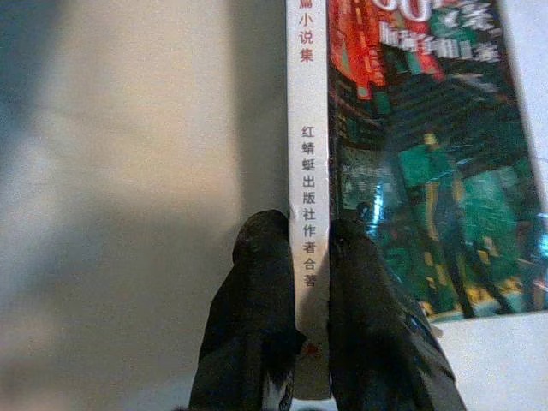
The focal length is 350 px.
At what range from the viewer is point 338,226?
0.085 meters

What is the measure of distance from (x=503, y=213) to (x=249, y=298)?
114 mm

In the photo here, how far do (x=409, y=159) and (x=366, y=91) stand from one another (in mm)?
28

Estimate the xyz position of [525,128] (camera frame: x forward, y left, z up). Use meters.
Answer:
(0.141, -0.102, 0.032)

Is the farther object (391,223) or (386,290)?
(391,223)

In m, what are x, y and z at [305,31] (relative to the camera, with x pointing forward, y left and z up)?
(0.082, -0.007, 0.042)

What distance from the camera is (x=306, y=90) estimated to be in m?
0.081

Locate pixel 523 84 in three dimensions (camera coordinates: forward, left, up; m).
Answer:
(0.146, -0.105, 0.052)

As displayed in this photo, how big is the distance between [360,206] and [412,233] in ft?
0.073

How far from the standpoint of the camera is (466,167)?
13.0cm

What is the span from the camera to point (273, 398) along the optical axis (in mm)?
62

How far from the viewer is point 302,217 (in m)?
0.080

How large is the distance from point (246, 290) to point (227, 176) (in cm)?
5.4

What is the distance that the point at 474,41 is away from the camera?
14.0 centimetres

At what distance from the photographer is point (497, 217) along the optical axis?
0.431 ft

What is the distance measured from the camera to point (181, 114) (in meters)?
0.115

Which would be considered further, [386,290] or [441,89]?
[441,89]

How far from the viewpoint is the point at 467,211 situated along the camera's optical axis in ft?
0.420

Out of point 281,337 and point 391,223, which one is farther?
point 391,223

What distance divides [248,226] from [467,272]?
8.6 cm
